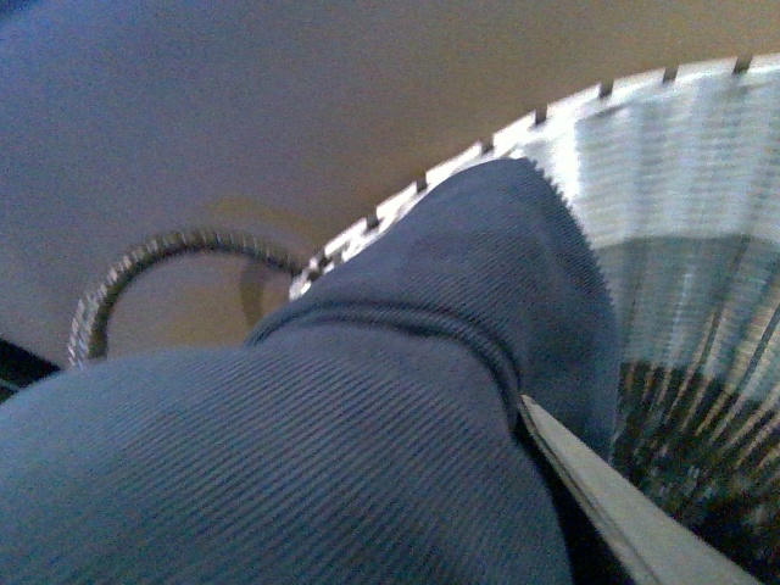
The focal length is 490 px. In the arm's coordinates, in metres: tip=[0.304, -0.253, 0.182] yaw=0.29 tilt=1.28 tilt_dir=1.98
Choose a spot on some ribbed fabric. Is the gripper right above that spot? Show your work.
Ribbed fabric: at (339, 450)
Going straight down, the gripper lands at: (428, 407)
Gap right in the picture ≈ -0.001 m
Gap up in the picture ≈ -0.026 m
Picture right, in the arm's axes = (cos(yaw), sin(yaw)) = (cos(0.29), sin(0.29)) = (0.958, 0.286)
Picture up, in the arm's axes = (-sin(yaw), cos(yaw)) = (-0.286, 0.958)
Move = gap right × picture right + gap up × picture up = -0.001 × (0.958, 0.286) + (-0.026) × (-0.286, 0.958) = (0.006, -0.025) m
New position = tip + move = (0.304, -0.253) + (0.006, -0.025) = (0.310, -0.278) m
Distance to move = √(0.006² + (-0.025)²) = 0.026 m
Lined up (within 0.02 m)? 0.026 ≥ 0.02, so no
